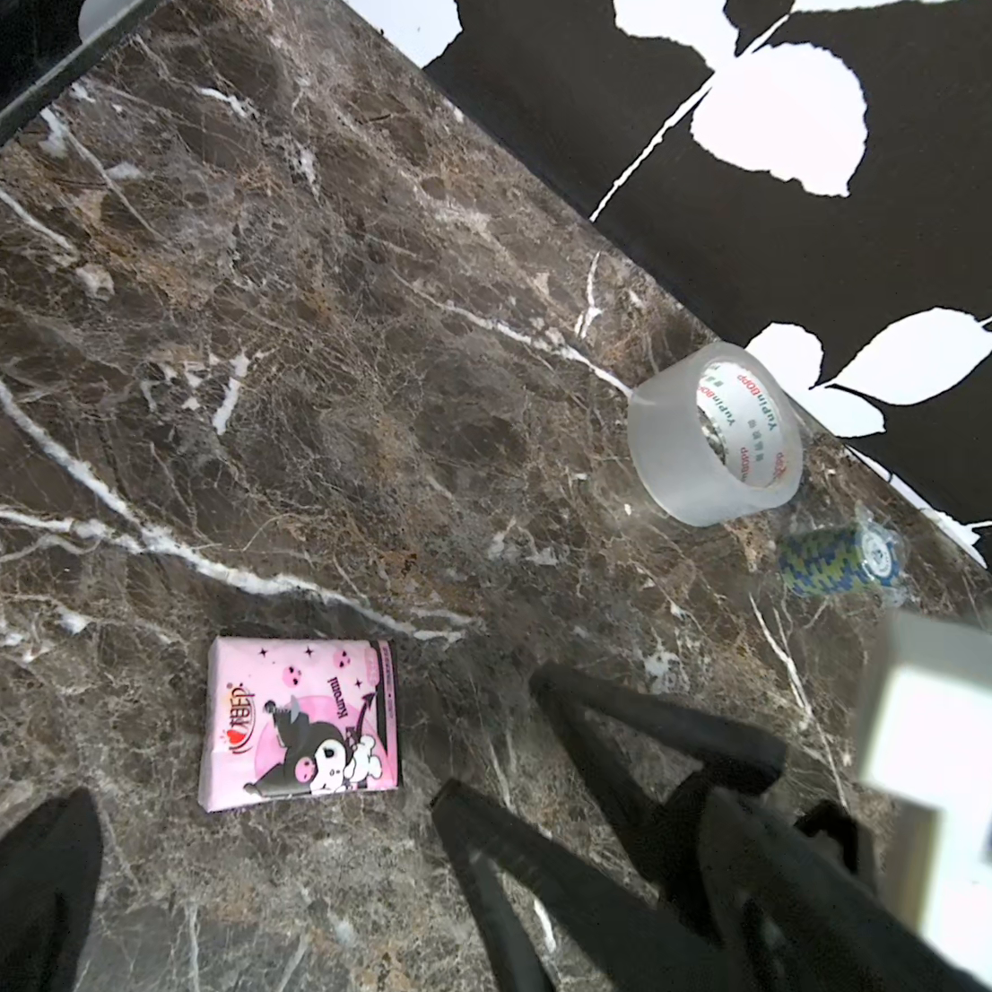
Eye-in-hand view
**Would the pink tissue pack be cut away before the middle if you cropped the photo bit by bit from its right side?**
no

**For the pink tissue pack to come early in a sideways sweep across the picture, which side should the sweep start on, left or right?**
left

